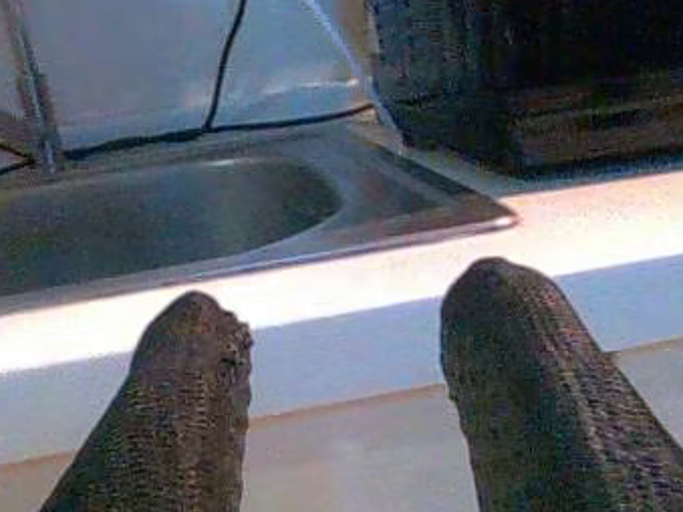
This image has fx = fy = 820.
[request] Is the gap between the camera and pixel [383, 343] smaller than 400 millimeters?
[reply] yes
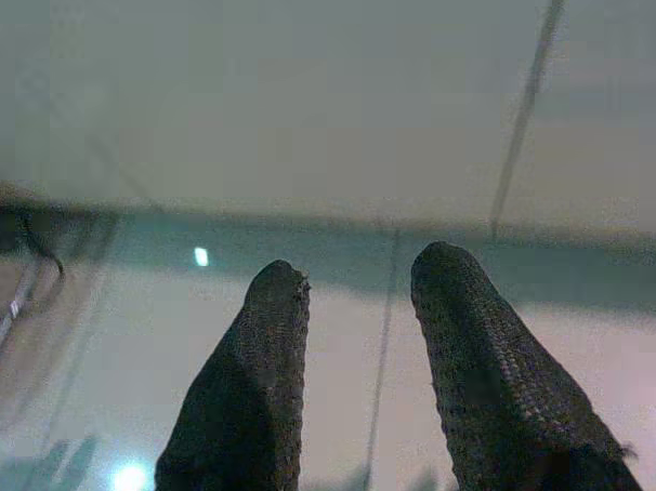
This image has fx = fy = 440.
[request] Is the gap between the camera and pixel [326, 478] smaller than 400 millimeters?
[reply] no
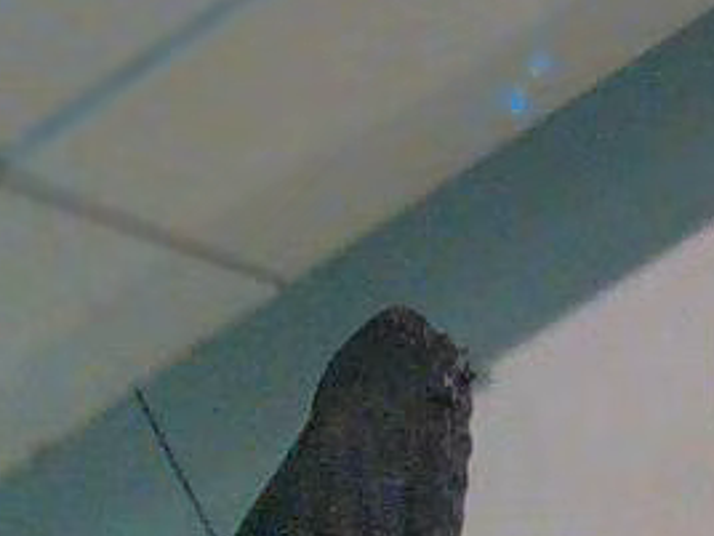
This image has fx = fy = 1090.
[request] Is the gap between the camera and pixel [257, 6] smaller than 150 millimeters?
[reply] no
